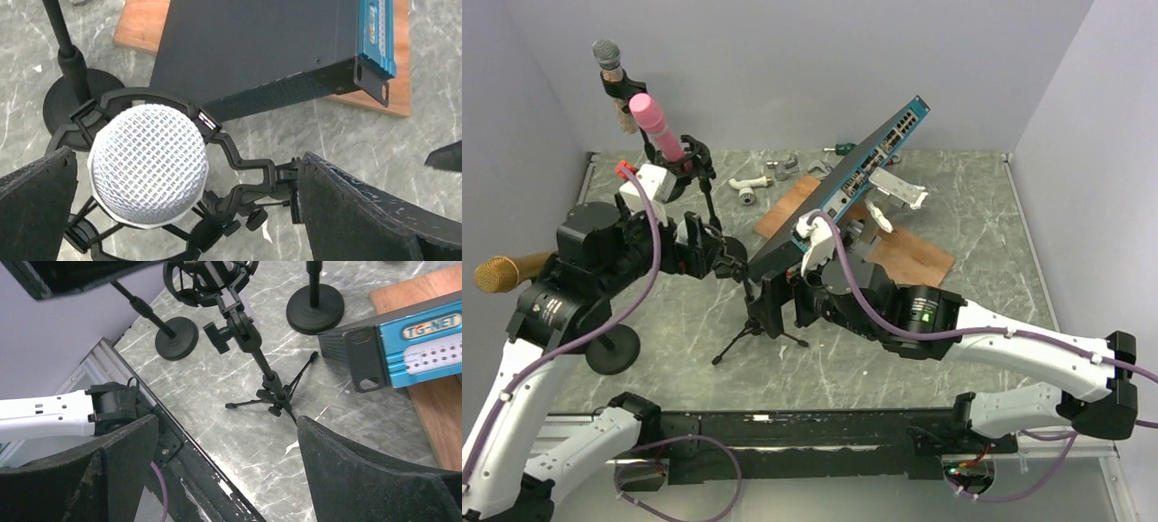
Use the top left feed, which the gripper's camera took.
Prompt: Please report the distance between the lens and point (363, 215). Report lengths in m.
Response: about 0.091 metres

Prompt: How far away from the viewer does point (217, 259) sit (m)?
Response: about 0.459 metres

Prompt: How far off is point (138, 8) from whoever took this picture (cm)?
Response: about 51.7 centimetres

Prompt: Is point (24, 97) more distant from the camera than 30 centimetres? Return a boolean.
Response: true

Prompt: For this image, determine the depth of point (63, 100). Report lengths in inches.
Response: about 17.8 inches

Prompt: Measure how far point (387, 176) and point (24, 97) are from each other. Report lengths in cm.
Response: about 49.9 centimetres

